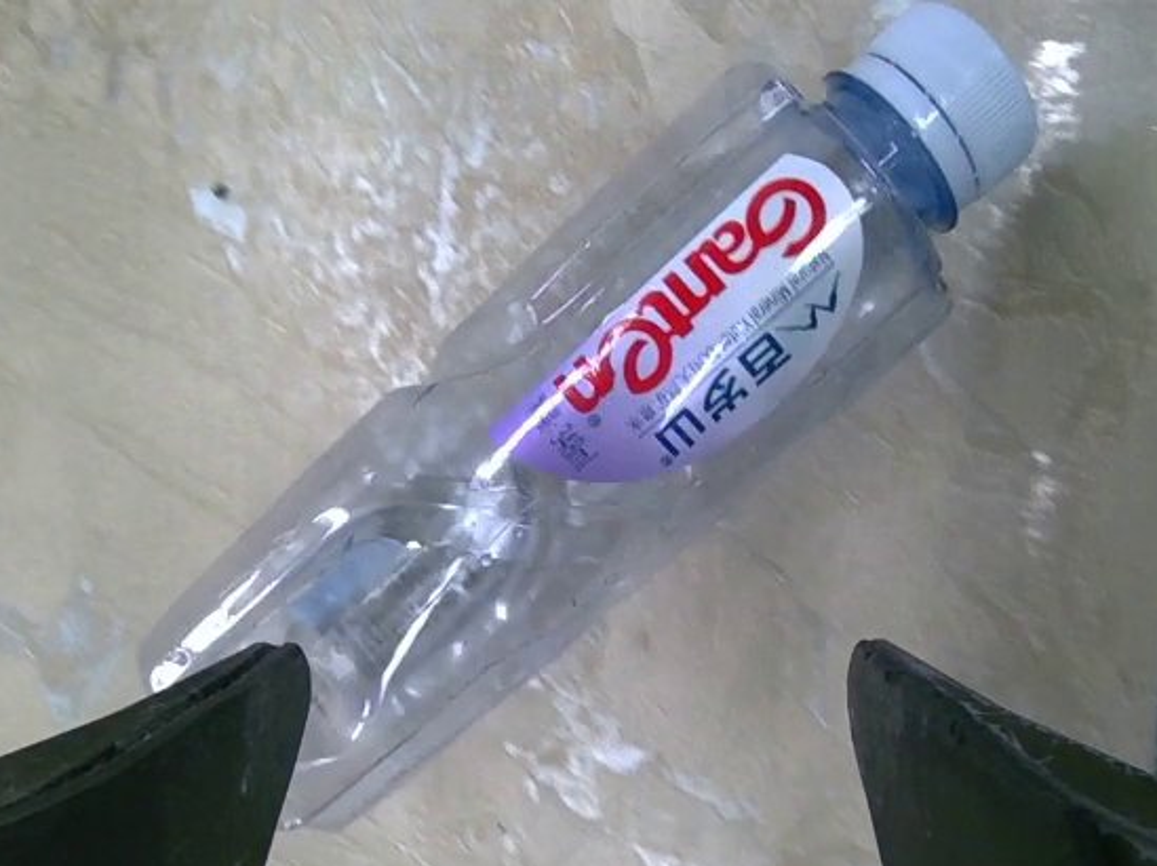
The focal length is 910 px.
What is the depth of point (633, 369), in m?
0.138
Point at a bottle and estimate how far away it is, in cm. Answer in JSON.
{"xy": [734, 289], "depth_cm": 13.4}
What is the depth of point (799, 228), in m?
0.133
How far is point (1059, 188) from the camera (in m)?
0.179
